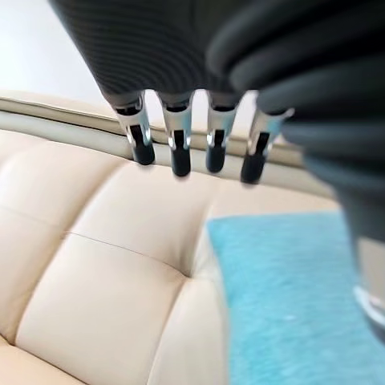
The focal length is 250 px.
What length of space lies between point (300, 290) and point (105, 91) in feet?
0.78

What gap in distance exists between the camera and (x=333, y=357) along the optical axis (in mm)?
199

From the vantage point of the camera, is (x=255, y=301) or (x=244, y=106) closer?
(x=255, y=301)

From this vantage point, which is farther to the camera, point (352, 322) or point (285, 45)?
point (352, 322)

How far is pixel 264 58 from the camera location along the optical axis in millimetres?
66

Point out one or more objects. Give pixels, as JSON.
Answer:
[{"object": "tufted backrest", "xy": [77, 200]}, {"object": "cushion", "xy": [302, 306]}]

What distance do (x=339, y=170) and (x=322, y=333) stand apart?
20.3 cm

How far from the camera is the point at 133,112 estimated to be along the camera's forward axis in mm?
146

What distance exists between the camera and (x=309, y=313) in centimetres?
22.3

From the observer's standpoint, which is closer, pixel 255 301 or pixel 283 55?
pixel 283 55

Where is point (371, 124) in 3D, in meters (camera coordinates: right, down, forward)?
(0.049, -0.019, 0.066)

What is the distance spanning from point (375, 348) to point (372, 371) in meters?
0.02

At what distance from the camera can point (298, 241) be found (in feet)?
0.90

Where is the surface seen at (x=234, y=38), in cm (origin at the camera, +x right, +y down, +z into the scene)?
(1.1, -3.9, 6.6)

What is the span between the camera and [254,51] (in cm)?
6.6

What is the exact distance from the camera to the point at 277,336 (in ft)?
0.71

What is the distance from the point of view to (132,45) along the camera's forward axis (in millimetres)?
80

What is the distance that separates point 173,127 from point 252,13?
0.373 feet
